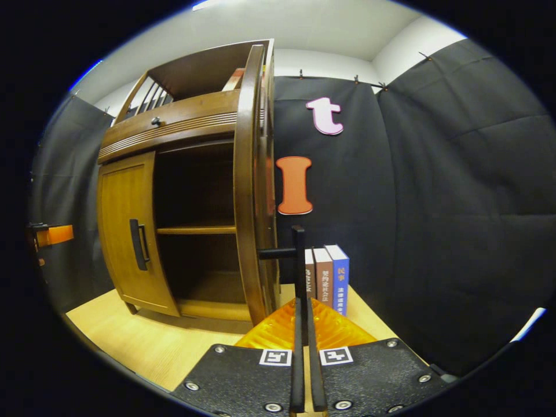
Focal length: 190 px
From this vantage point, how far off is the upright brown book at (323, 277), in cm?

Approx. 41.2 centimetres.

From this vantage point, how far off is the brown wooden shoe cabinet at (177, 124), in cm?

Approx. 37.9 centimetres.

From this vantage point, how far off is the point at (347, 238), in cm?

Approx. 86.2 centimetres.

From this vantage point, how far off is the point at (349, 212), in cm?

Approx. 86.5 centimetres.

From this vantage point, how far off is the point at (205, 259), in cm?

Approx. 76.7 centimetres.

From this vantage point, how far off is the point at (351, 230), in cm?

Approx. 86.1 centimetres.

